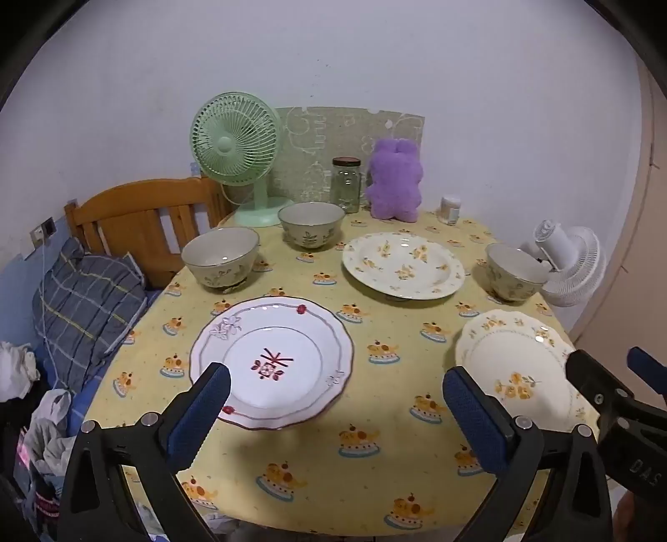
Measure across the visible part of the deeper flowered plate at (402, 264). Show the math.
Actual size ~ 20.2 cm
Edges: (342, 253), (464, 277)
Apparent size = sqrt((464 - 342)**2 + (277 - 253)**2) = 124 px
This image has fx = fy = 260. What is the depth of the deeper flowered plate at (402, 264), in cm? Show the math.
Distance from the camera = focal length * actual size / apparent size = 260 * 20.2 / 124 = 42.4 cm
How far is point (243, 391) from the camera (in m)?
0.241
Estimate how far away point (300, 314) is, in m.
0.313
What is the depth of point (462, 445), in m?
0.199
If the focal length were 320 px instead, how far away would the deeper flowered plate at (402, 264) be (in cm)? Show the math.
Distance from the camera = focal length * actual size / apparent size = 320 * 20.2 / 124 = 52.1 cm
